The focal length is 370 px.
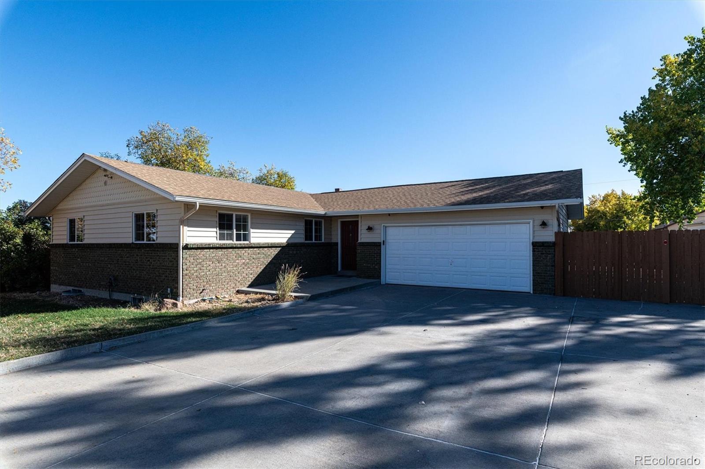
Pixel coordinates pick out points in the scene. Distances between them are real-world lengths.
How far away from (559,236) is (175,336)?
35.4 ft

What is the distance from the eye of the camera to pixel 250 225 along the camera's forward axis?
12.9 meters

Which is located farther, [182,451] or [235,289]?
[235,289]

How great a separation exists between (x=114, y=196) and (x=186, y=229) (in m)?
4.08

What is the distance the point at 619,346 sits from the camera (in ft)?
19.7

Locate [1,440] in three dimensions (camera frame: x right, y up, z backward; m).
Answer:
(-3.22, -1.89, -3.36)

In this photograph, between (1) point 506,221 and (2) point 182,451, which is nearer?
(2) point 182,451

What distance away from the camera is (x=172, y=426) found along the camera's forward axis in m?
3.55

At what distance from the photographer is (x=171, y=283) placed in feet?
35.9

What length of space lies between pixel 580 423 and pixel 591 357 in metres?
2.40

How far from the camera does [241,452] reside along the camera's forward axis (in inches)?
120

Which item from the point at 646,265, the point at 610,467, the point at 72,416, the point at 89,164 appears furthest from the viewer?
the point at 89,164

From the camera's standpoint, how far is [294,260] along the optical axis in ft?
47.9

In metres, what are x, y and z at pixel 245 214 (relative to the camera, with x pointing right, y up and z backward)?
(-3.73, 0.70, -12.73)

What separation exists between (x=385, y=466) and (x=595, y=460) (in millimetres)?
1658

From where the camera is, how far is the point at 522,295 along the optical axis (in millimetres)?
11211

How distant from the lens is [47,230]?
57.6ft

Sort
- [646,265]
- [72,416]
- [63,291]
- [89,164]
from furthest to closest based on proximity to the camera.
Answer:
1. [63,291]
2. [89,164]
3. [646,265]
4. [72,416]

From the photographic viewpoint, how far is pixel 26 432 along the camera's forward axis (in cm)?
351

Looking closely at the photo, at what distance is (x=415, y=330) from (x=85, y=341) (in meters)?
5.94

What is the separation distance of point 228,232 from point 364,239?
5420 millimetres

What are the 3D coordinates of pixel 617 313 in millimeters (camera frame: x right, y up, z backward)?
(6272, -1869, -8656)

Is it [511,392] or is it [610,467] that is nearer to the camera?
[610,467]
